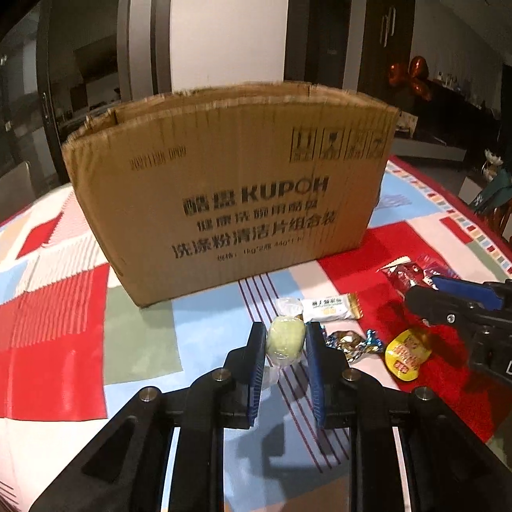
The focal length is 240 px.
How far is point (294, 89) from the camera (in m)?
0.225
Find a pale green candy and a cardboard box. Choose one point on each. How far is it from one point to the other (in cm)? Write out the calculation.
Pale green candy: at (287, 331), depth ≈ 11.8 cm
Cardboard box: at (199, 189), depth ≈ 13.3 cm
Offset in the image plane ≈ 9.4 cm
Depth offset = 13.3 - 11.8 = 1.5 cm
Distance = √(offset in the image plane² + depth offset²) = √(9.4² + 1.5²) = 9.5 cm
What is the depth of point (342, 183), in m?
0.174
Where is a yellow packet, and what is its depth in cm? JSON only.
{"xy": [405, 353], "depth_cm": 15.5}
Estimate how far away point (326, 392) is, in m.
0.072
